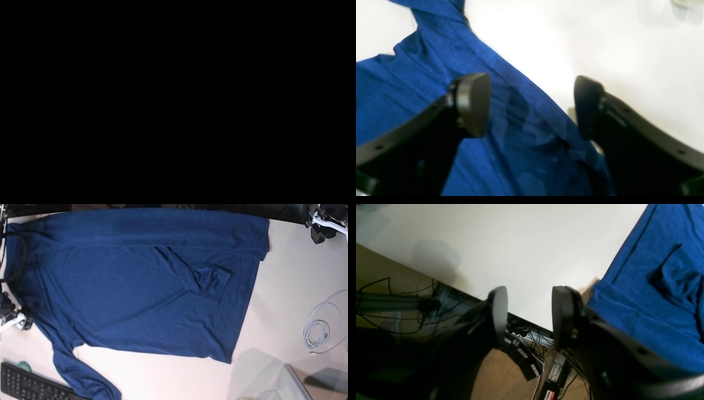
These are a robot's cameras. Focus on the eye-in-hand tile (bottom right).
Prompt: Depth reading at the spot at (680, 267)? I need it in metres.
Response: About 0.256 metres

Prompt: Can you see whether the spot at (479, 258) or the spot at (370, 274) is farther from the camera?
Response: The spot at (370, 274)

Prompt: Work out how far the t-shirt at (655, 285) is from the camera's viewpoint. I need it in metres.
Response: About 0.251 metres

Prompt: Next, the distance between the spot at (643, 292) and the t-shirt at (655, 285). I need it in metres.
Response: About 0.024 metres

Prompt: Is the spot at (497, 238) nearer the camera than the spot at (476, 314), or is it the reverse?
Response: The spot at (476, 314)

Prompt: Check whether the distance from the camera to the spot at (611, 279) exceeds 0.19 metres. Reply YES or NO.
Response: YES

